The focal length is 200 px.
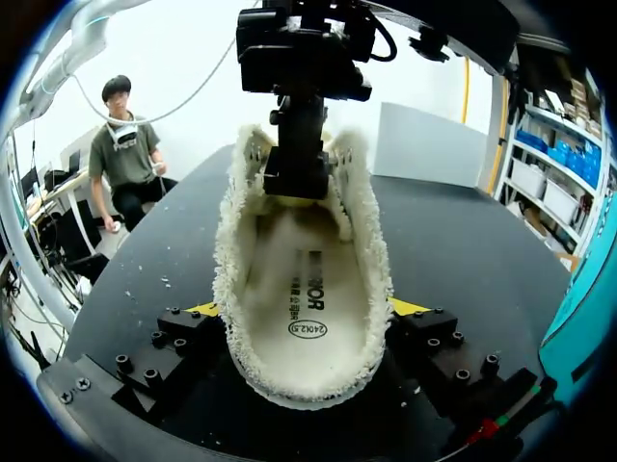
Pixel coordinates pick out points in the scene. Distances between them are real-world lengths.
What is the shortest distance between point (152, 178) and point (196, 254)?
1.28 metres

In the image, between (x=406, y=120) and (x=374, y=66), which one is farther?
(x=374, y=66)

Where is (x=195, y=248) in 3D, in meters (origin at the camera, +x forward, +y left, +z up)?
(0.167, 0.105, -0.019)

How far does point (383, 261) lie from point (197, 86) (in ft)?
5.59

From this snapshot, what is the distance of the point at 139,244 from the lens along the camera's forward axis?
165mm

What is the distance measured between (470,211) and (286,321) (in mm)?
331

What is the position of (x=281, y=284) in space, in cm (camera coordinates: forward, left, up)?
(11.0, 1.5, -3.1)

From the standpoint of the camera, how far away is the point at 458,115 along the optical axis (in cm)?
131.9

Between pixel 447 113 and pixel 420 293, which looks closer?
pixel 420 293

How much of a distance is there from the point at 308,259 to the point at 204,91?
1.64m

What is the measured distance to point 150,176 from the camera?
0.98 meters

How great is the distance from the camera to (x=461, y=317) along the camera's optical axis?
10.8 centimetres

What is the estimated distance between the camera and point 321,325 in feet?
0.29

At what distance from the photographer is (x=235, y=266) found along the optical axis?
81 mm

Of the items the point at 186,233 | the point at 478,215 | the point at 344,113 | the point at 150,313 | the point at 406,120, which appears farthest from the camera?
the point at 344,113

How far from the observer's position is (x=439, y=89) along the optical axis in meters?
1.20

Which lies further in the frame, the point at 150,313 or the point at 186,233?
the point at 186,233

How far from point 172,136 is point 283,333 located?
1.79 meters

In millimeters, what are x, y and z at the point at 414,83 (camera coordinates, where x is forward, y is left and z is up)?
(1188, -858, 1189)

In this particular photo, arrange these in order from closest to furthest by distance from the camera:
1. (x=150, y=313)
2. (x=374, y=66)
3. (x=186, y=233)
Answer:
1. (x=150, y=313)
2. (x=186, y=233)
3. (x=374, y=66)

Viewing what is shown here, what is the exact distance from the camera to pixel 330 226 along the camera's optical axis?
0.15m

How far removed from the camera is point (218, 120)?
128.0cm

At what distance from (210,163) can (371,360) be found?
1.606 ft
